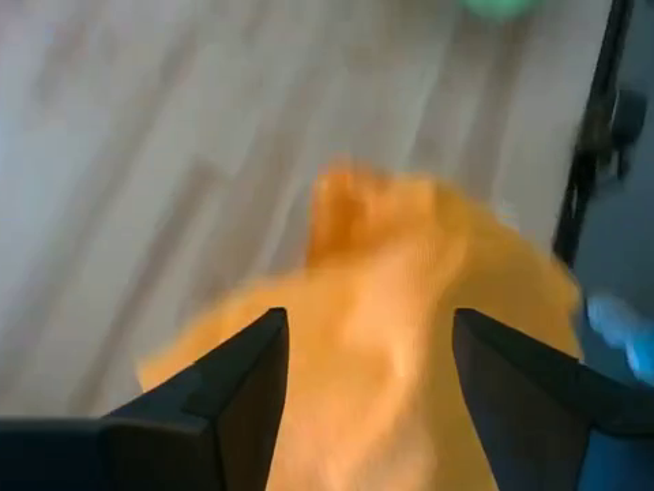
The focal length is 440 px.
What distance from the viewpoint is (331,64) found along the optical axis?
16.08 inches

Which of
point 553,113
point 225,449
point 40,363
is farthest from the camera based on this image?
point 553,113

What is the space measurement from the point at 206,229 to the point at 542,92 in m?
0.33

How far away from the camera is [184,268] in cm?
36.7

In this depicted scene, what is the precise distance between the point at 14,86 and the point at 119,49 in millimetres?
99

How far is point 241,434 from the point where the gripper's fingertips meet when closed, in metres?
0.05

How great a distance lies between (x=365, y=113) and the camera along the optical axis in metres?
0.40

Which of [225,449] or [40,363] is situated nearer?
[225,449]

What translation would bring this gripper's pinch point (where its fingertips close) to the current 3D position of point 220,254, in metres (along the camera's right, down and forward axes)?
(-0.101, -0.013, 0.261)

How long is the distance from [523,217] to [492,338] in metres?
0.32

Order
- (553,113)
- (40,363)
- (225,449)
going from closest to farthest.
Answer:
(225,449) < (40,363) < (553,113)

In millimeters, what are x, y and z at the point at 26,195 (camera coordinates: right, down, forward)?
(-258, -43, 380)

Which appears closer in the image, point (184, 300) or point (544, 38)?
point (184, 300)

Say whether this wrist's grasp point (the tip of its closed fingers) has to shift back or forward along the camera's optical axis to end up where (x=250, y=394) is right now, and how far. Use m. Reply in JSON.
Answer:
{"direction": "back", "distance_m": 0.037}

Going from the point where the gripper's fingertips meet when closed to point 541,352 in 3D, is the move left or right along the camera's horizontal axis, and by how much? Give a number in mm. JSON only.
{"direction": "right", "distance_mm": 28}

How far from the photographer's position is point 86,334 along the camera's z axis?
35.5cm

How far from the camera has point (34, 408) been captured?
0.34m

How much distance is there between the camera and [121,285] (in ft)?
1.19

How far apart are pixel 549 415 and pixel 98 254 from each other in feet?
1.24

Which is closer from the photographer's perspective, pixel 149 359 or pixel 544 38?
pixel 149 359

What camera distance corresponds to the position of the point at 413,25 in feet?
1.37

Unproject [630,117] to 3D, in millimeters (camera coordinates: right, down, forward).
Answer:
(236, -99, 339)

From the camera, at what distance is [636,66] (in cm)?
40.3

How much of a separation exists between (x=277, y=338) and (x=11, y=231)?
15.14 inches

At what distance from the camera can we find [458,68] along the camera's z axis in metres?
0.41

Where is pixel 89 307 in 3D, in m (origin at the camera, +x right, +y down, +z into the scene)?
(-0.194, 0.051, 0.360)

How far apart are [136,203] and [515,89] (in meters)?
0.35
